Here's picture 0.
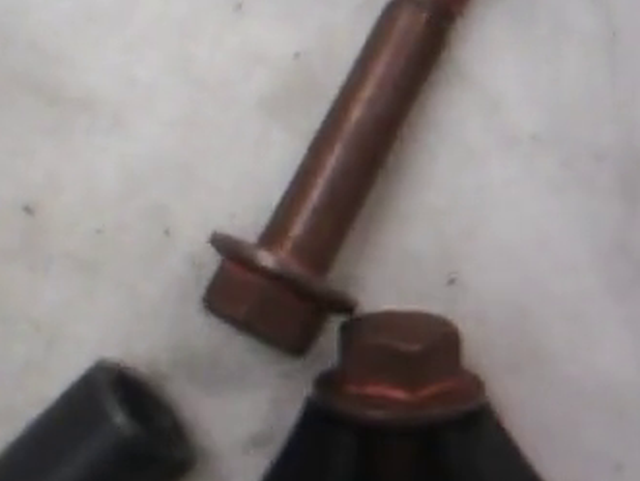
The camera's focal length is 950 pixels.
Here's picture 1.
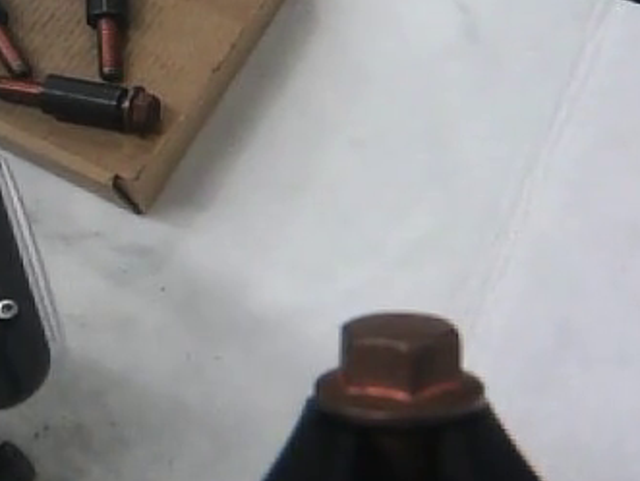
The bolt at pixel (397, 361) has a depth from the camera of 10.7 cm.
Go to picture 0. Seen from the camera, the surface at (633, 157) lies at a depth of 12.9 cm.
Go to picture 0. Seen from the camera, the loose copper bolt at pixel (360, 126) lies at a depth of 11.8 cm.
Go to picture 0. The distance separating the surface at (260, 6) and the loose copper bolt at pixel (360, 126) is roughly 2.3 cm.
